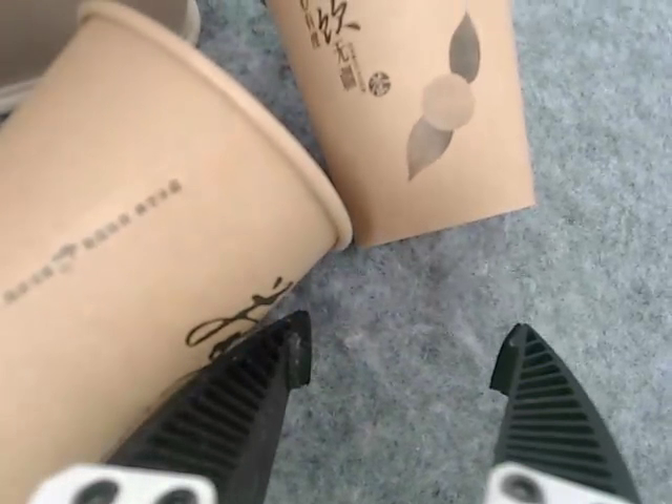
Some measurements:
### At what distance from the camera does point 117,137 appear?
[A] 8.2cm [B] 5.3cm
A

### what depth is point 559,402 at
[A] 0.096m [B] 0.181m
A

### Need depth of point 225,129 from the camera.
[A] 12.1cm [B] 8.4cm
B

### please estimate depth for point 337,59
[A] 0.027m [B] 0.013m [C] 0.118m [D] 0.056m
C

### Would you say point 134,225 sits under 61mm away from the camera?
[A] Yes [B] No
B

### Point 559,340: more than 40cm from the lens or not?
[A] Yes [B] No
B

